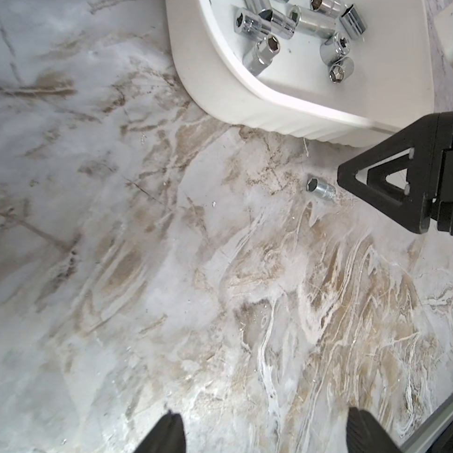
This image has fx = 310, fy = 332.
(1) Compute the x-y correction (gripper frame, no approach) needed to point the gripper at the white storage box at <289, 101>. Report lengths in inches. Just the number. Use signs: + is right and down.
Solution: [0.5, -3.1]
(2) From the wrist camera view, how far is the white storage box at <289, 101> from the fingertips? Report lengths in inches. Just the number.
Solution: 6.1
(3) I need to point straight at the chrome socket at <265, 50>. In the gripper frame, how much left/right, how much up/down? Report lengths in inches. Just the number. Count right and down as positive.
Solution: [-0.1, -4.1]
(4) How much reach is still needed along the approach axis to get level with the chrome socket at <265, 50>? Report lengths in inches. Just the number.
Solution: 7.8
